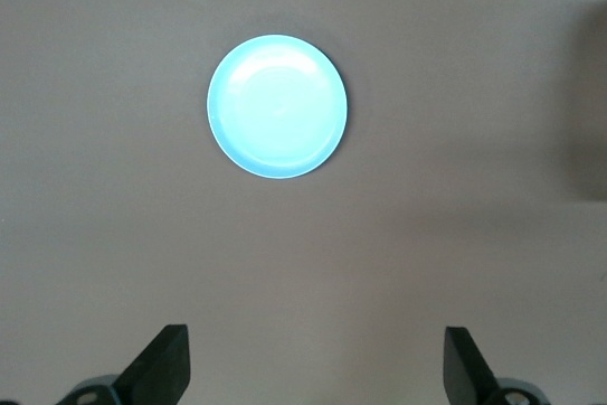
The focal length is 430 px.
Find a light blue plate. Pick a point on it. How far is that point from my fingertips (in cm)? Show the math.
Where the fingertips would meet: pixel (316, 351), depth ~ 16.4 cm
Light blue plate: pixel (276, 90), depth ~ 57.5 cm
Forward = object depth - fingertip depth = 57.5 - 16.4 = 41.1 cm
Right of the fingertips ~ -7.8 cm
Down from the fingertips ~ -19.1 cm
Total distance = sqrt(forward**2 + right**2 + down**2) = sqrt(41.1**2 + (-7.8)**2 + (-19.1)**2) = 46.0 cm
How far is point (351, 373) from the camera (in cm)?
66.4
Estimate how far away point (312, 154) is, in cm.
58.8
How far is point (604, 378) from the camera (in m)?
0.640
